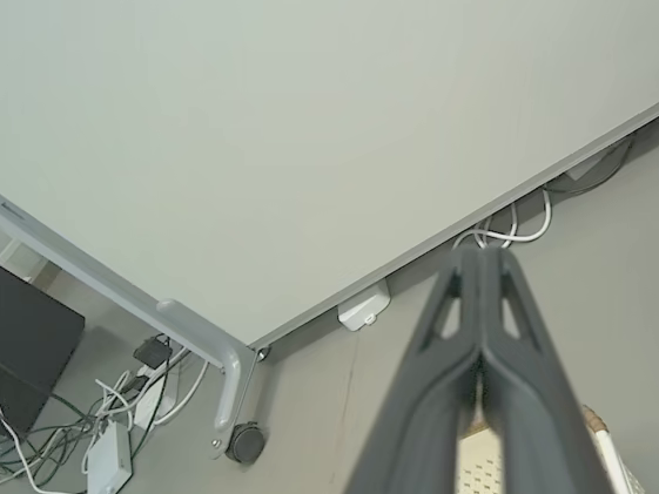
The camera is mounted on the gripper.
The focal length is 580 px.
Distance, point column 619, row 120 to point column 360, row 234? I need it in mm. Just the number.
418

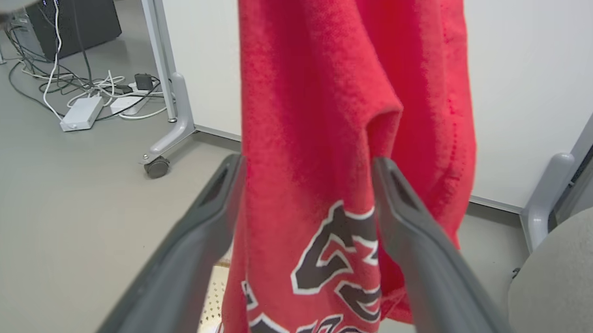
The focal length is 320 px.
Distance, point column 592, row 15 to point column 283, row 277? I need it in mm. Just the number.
642

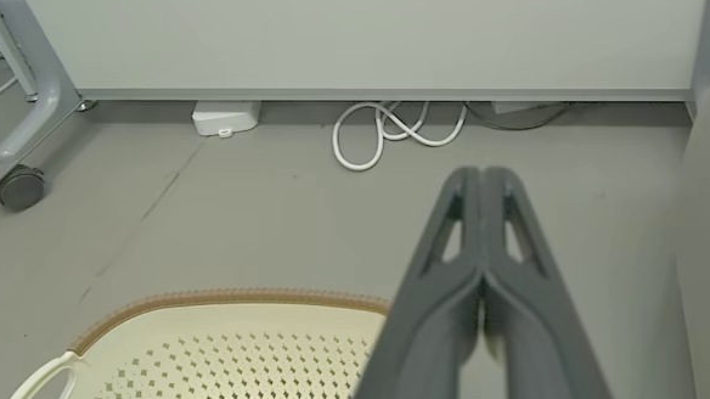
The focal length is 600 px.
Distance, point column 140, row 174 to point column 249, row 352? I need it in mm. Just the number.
462

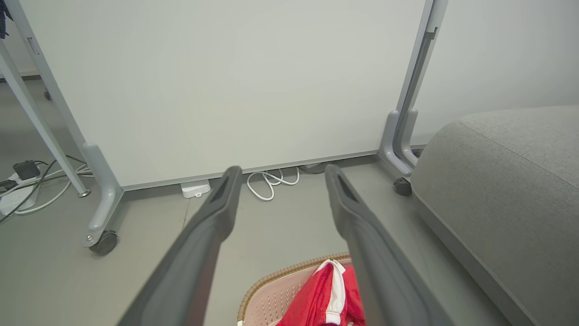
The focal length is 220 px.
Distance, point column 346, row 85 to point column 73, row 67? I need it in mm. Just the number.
696

